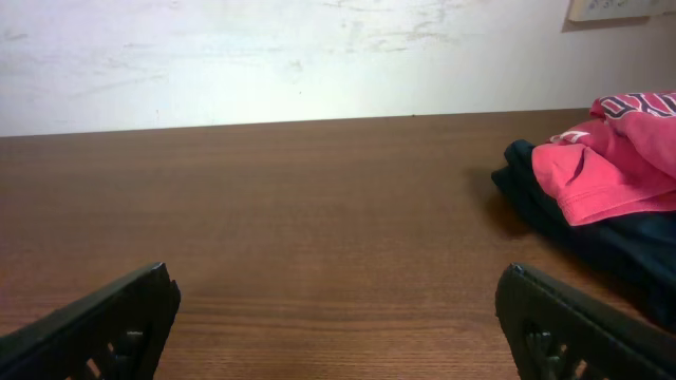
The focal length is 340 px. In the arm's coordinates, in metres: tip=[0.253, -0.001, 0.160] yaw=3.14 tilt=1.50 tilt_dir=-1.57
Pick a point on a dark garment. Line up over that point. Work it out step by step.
Dark garment: at (625, 244)
Where the gripper would land: below the picture
Error right in the picture ≈ 0.217 m
Error up in the picture ≈ 0.143 m
Picture right, in the arm's axes = (cos(yaw), sin(yaw)) = (cos(3.14), sin(3.14)) = (-1.000, 0.002)
Picture up, in the arm's axes = (-sin(yaw), cos(yaw)) = (-0.002, -1.000)
Move = error right · picture right + error up · picture up = 0.217 · (-1.000, 0.002) + 0.143 · (-0.002, -1.000) = (-0.217, -0.143) m
Target = tip + move = (0.253, -0.001) + (-0.217, -0.143) = (0.036, -0.144) m
Length of the move = √((-0.217)² + (-0.143)²) = 0.260 m
Already lined up (within 0.02 m)? 0.260 ≥ 0.02, so no
